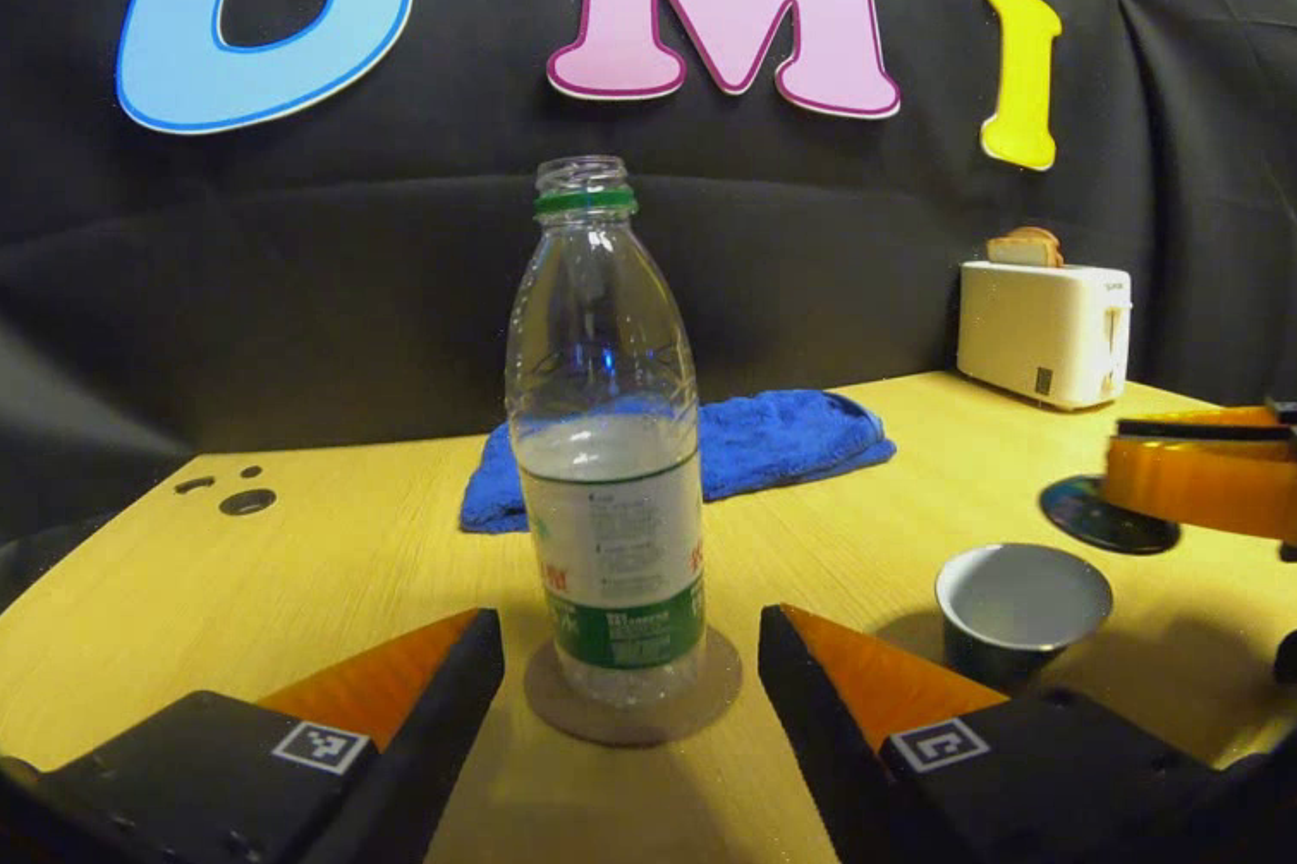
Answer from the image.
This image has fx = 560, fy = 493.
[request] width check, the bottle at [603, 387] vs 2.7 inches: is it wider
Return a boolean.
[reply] False
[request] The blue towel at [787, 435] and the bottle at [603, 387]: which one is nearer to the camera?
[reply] The bottle.
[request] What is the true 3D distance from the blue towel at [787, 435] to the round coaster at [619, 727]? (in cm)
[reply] 30.3 centimetres.
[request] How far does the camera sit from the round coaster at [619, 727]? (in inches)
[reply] 6.1 inches.
